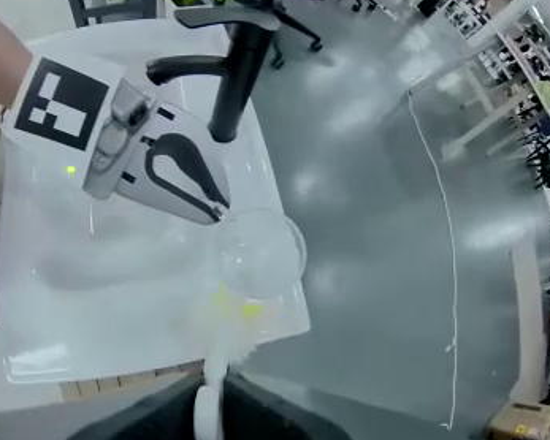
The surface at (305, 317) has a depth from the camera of 29.8 cm.
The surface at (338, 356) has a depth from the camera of 86.2 cm.
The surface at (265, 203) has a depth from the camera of 32.9 cm.
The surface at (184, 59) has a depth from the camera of 21.3 cm.
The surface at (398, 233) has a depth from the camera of 115.2 cm.
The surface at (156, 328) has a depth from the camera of 23.4 cm.
